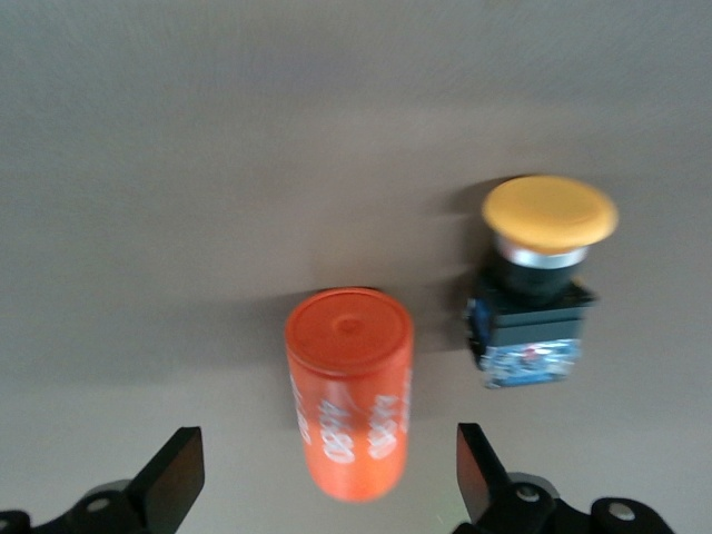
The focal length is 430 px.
Input: If a scanner swept across the photo starting from its left edge, which would it reach first, the orange cylinder at 349,334 or the yellow button at 547,214? Answer in JSON.
Output: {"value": "the orange cylinder"}
Input: If you slide a sheet of paper up over the printed photo from its bottom edge, which of the yellow button at 547,214 or the orange cylinder at 349,334 gets hidden first? Answer in JSON.
Output: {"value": "the orange cylinder"}
Input: From the camera's perspective, is 'to the left of the yellow button at 547,214' a wrong description of where the orange cylinder at 349,334 is? Answer in JSON.
Output: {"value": "no"}
